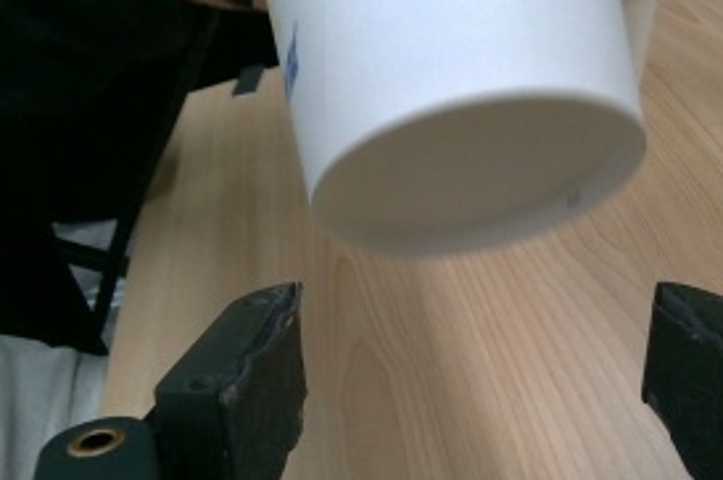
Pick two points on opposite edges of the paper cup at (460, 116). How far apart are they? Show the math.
Physical span ≈ 5.0 cm
Edge pixels: (291, 116), (639, 116)
Span in pixels = 639 − 291 = 348 px
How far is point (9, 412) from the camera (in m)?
0.278
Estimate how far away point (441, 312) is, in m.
0.265
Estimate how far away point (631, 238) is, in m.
0.273
